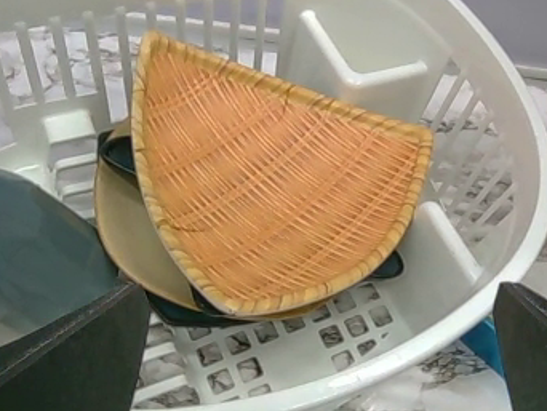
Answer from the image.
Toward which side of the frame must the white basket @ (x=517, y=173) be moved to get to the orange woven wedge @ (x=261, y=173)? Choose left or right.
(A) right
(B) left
(B)
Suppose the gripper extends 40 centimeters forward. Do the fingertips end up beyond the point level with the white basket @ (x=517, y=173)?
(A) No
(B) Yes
(B)
